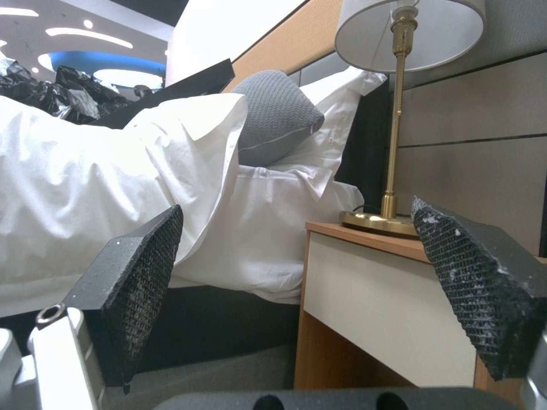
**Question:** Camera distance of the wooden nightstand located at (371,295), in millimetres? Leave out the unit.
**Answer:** 483

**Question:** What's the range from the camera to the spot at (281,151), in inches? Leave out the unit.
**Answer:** 27.9

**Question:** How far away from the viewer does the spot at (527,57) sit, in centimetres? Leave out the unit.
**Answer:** 54.3

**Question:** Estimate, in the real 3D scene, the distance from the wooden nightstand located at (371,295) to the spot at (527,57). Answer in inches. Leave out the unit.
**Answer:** 18.8

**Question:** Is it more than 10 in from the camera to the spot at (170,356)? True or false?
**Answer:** true

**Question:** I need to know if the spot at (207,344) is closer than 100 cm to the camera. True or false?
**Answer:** true

